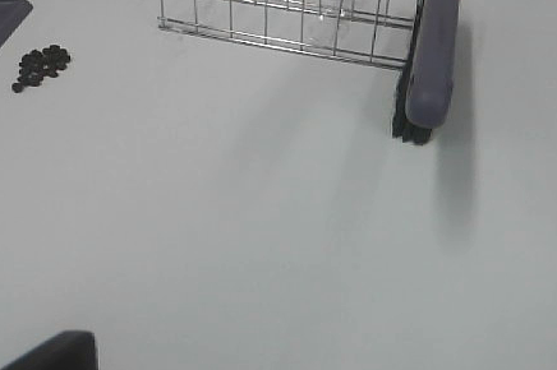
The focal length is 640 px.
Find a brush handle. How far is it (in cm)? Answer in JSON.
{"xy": [433, 61], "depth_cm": 40.8}
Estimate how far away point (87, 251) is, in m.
0.45
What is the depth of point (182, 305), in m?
0.43
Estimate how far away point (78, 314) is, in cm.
41.5
